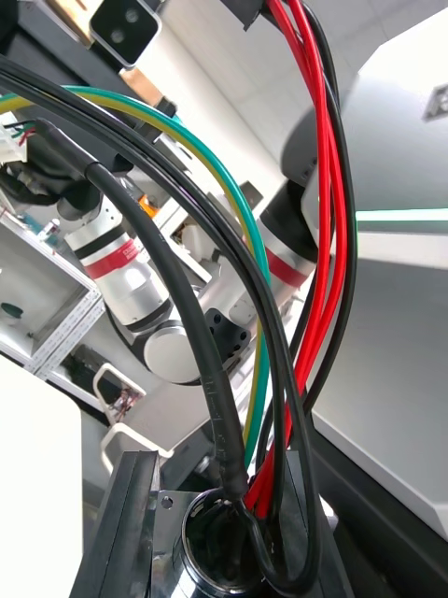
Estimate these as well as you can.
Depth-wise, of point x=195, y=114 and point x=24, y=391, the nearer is point x=24, y=391.
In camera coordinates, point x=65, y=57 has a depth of 0.24 m.
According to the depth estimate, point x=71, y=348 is 2.35 m from the camera.
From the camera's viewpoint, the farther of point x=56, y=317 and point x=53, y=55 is point x=56, y=317.
